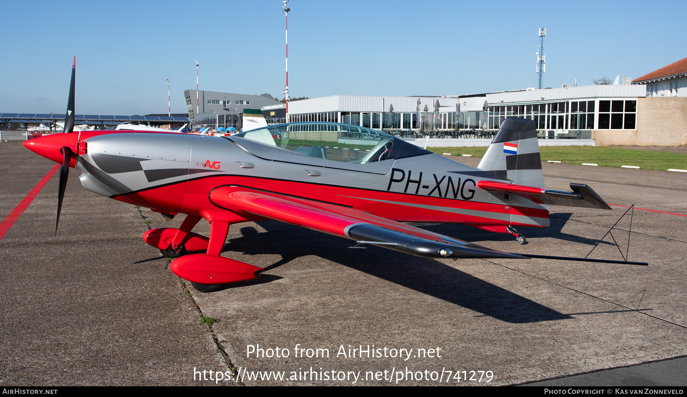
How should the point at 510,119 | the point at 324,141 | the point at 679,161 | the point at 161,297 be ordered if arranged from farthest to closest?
the point at 679,161, the point at 510,119, the point at 324,141, the point at 161,297

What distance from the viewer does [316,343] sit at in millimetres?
3697

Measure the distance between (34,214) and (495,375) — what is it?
934 centimetres

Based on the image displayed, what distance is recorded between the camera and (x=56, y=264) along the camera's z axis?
18.7ft

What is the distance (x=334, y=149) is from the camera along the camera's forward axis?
601cm

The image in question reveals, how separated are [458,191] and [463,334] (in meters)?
2.91

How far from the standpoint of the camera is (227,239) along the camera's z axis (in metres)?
7.38

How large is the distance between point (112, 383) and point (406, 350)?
2125 millimetres

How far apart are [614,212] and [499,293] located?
22.2 feet

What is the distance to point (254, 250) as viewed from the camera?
669 centimetres

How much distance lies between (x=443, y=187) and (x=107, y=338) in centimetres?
447

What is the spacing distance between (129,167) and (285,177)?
181 cm

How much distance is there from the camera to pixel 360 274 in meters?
5.61

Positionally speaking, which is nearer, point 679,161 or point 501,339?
point 501,339

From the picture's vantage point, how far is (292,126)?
6.23 metres

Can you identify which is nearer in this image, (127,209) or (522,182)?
(522,182)

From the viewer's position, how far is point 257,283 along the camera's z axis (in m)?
5.18

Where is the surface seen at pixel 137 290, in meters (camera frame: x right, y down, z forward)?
(-2.21, 0.99, 4.84)

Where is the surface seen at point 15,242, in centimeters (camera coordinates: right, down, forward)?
(-493, 66, 680)

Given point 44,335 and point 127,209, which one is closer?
point 44,335

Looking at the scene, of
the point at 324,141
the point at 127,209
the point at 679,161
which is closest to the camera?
the point at 324,141

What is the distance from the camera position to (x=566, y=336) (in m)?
3.90

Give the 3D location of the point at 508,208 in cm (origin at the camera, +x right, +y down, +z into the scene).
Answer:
(244, 15, 671)
